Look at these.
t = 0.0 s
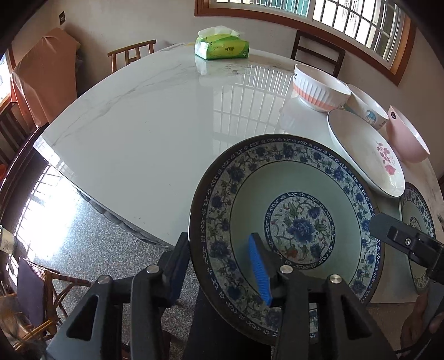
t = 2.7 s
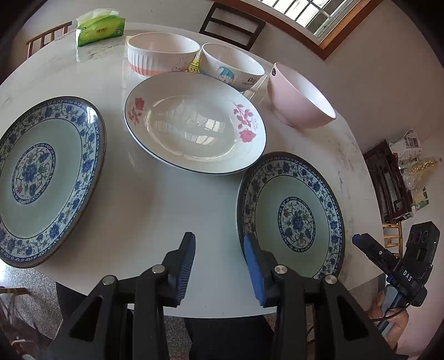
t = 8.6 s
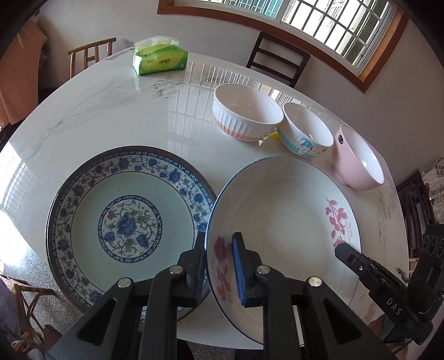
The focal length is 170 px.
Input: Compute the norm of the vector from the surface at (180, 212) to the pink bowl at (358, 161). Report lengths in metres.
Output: 0.286 meters.
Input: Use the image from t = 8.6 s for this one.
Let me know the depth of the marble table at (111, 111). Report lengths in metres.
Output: 0.237 meters.
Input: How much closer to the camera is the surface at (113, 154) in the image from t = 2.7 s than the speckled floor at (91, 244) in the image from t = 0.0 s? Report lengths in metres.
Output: 0.603 meters.
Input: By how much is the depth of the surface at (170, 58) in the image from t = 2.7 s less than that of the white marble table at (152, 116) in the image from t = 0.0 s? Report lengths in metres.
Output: 0.048 meters.
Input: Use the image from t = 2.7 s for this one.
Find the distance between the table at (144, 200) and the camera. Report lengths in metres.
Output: 0.143 meters.
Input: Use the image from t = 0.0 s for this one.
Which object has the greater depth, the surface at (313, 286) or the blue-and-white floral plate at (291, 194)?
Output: The blue-and-white floral plate at (291, 194).
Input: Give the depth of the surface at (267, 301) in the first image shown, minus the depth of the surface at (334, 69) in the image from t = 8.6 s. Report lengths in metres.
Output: -0.626 meters.
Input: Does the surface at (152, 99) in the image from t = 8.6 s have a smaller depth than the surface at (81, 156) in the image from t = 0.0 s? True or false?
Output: False.
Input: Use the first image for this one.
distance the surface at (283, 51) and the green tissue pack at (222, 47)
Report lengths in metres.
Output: 0.800 meters.
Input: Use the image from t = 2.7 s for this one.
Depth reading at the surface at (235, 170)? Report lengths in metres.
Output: 0.155 meters.
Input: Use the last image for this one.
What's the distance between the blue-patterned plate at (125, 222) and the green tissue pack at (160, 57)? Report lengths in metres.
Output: 0.382 meters.
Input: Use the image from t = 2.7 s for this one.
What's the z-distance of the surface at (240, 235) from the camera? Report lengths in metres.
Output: 0.142 meters.
